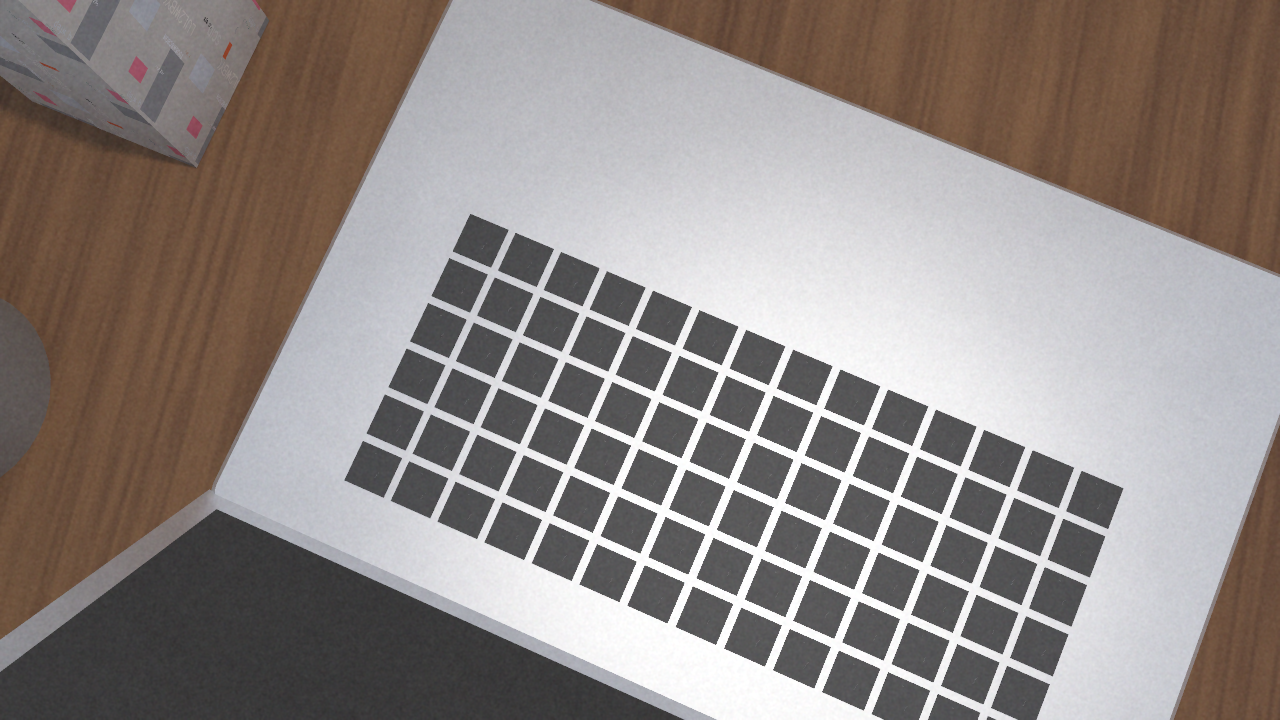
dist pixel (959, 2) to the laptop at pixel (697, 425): 0.202 m
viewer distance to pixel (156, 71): 0.486 m
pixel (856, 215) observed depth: 0.524 m
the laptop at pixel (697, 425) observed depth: 0.511 m
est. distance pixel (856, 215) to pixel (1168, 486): 0.151 m
